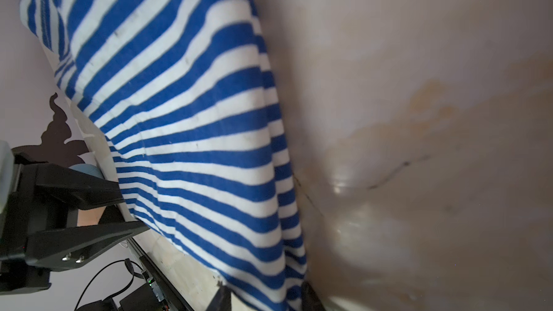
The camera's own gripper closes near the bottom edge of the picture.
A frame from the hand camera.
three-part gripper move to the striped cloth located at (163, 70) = Left by 3.5 centimeters, up by 8.7 centimeters, forward by 1.4 centimeters.
